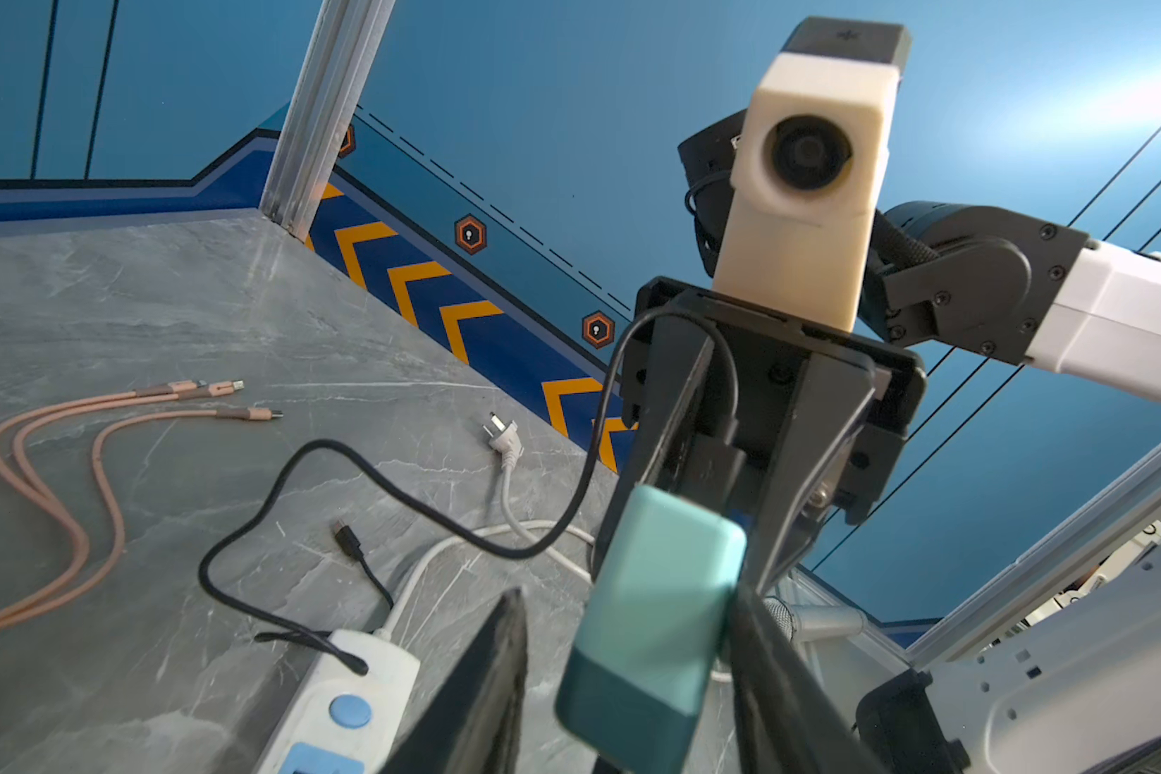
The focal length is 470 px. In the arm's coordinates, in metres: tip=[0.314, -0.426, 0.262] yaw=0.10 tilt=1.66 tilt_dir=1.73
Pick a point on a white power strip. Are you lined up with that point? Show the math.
White power strip: pixel (344, 716)
Going straight down, the gripper lands at: (633, 610)
Error right in the picture ≈ -0.030 m
Error up in the picture ≈ 0.085 m (measured parallel to the ground, though from here the point appears below the landing spot)
Picture right, in the arm's axes = (cos(yaw), sin(yaw)) = (cos(0.10), sin(0.10)) = (0.995, 0.100)
Picture up, in the arm's axes = (-sin(yaw), cos(yaw)) = (-0.100, 0.995)
Move = error right × picture right + error up × picture up = -0.030 × (0.995, 0.100) + 0.085 × (-0.100, 0.995) = (-0.038, 0.082) m
Goal = tip + move = (0.314, -0.426) + (-0.038, 0.082) = (0.276, -0.344) m
Distance to move = √((-0.038)² + 0.082²) = 0.090 m
Lined up (within 0.02 m)? 0.090 ≥ 0.02, so no
